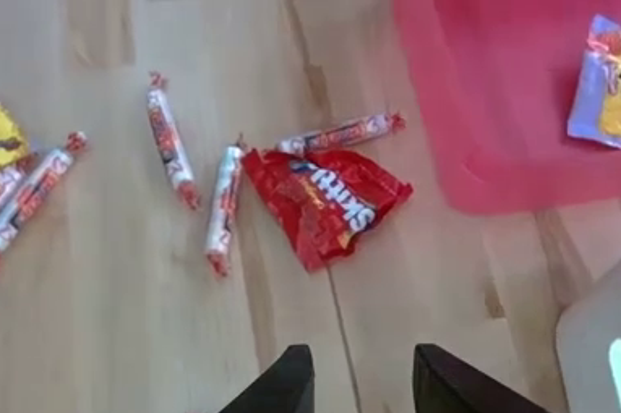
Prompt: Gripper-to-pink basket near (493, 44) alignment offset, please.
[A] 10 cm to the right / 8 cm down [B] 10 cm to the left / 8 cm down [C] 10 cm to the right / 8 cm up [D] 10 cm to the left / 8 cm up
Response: C

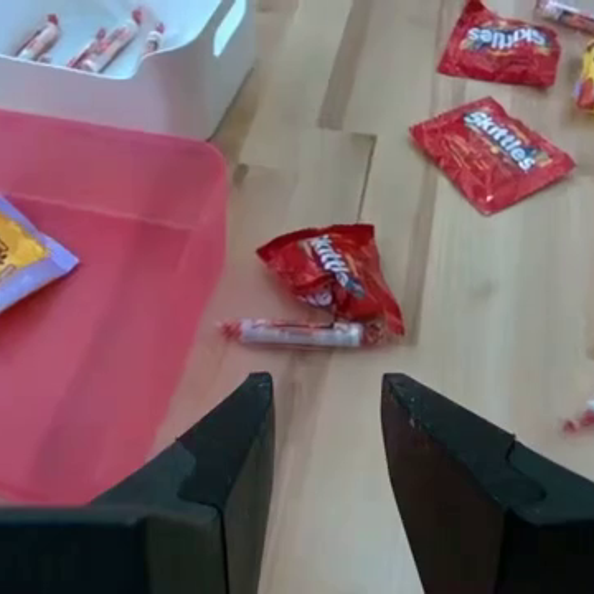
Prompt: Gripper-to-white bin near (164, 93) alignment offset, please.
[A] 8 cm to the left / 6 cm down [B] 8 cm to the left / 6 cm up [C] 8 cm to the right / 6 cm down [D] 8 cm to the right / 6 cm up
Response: B

